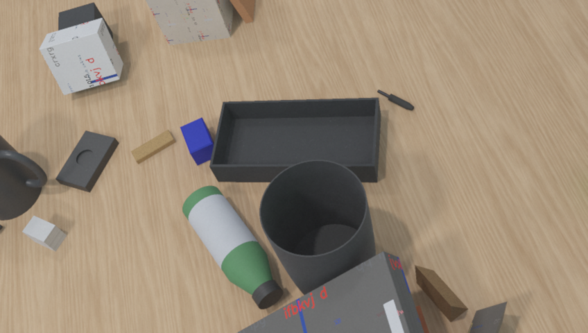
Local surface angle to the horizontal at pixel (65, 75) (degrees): 69°
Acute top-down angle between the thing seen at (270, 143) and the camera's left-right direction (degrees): 7°
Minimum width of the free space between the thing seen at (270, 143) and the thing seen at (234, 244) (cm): 2cm
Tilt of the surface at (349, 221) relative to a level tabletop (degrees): 86°
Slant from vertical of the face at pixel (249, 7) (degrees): 12°
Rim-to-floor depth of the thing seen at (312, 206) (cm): 13cm
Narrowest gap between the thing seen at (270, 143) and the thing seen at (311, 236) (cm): 5cm
